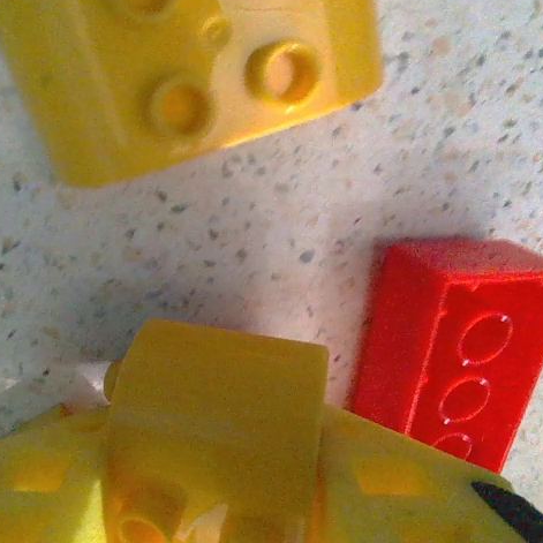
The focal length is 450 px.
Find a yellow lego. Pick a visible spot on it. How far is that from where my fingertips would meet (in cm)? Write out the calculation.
Where the fingertips would meet: at (213, 430), depth ~ 9.3 cm
Yellow lego: at (140, 81), depth ~ 6.2 cm
Forward = object depth - fingertip depth = 6.2 - 9.3 = -3.1 cm
Right of the fingertips ~ -1.1 cm
Down from the fingertips ~ -6.0 cm
Total distance = sqrt(forward**2 + right**2 + down**2) = sqrt((-3.1)**2 + (-1.1)**2 + (-6.0)**2) = 6.8 cm
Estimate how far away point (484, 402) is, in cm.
9.9
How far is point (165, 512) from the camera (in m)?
0.07
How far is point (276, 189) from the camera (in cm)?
9.4
